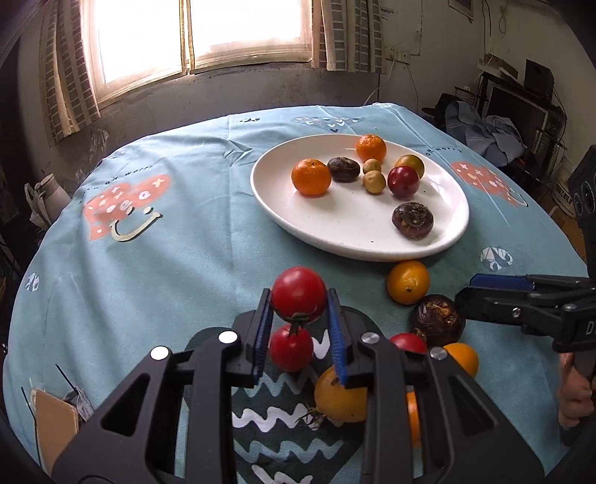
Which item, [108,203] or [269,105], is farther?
[269,105]

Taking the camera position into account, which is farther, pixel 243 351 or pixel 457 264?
pixel 457 264

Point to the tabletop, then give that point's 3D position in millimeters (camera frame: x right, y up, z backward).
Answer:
(186, 261), at (-102, -23, -192)

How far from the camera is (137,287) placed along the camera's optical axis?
166 millimetres

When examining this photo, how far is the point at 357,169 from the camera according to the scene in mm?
271

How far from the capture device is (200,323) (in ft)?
0.498

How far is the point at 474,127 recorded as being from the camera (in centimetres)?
75.2

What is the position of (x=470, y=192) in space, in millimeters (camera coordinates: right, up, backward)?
(253, 64, -262)

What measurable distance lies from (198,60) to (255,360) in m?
1.077

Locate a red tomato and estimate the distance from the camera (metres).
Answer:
[298,294], 0.104 metres

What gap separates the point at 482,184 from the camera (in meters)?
0.277

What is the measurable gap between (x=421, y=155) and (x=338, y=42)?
0.687 m

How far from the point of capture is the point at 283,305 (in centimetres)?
10.4

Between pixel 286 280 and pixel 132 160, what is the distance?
48.2 cm

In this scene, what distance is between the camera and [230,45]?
0.693 m

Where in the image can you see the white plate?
(283, 216)

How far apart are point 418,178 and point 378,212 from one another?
0.069 metres

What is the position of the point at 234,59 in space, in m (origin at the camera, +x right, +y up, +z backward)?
(-0.270, 0.746, -0.728)

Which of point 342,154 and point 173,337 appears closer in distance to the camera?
point 173,337

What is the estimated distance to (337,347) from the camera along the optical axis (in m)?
0.082
